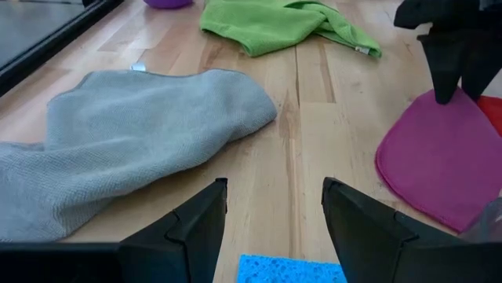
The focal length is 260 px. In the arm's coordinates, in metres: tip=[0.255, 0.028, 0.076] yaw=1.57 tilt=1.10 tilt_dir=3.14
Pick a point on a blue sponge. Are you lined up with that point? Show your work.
Blue sponge: at (290, 270)
Where the gripper would land if it went straight down: (268, 256)
Error right in the picture ≈ 0.014 m
Error up in the picture ≈ -0.009 m
Picture right, in the arm's axes = (cos(yaw), sin(yaw)) = (cos(1.57), sin(1.57)) = (0.001, 1.000)
Picture up, in the arm's axes = (-sin(yaw), cos(yaw)) = (-1.000, 0.001)
Move = error right × picture right + error up × picture up = 0.014 × (0.001, 1.000) + (-0.009) × (-1.000, 0.001) = (0.009, 0.014) m
Target = tip + move = (0.255, 0.028) + (0.009, 0.014) = (0.264, 0.042) m
Distance to move = √(0.009² + 0.014²) = 0.017 m
Lined up (within 0.02 m)? 0.017 < 0.02, so yes
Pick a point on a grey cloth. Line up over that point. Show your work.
Grey cloth: at (134, 149)
Where the gripper would land if it went straight down: (268, 256)
Error right in the picture ≈ -0.116 m
Error up in the picture ≈ 0.089 m
Picture right, in the arm's axes = (cos(yaw), sin(yaw)) = (cos(1.57), sin(1.57)) = (0.001, 1.000)
Picture up, in the arm's axes = (-sin(yaw), cos(yaw)) = (-1.000, 0.001)
Move = error right × picture right + error up × picture up = -0.116 × (0.001, 1.000) + 0.089 × (-1.000, 0.001) = (-0.089, -0.116) m
Target = tip + move = (0.255, 0.028) + (-0.089, -0.116) = (0.166, -0.088) m
Distance to move = √((-0.089)² + (-0.116)²) = 0.146 m
Lined up to begin with (within 0.02 m)? 0.146 ≥ 0.02, so no
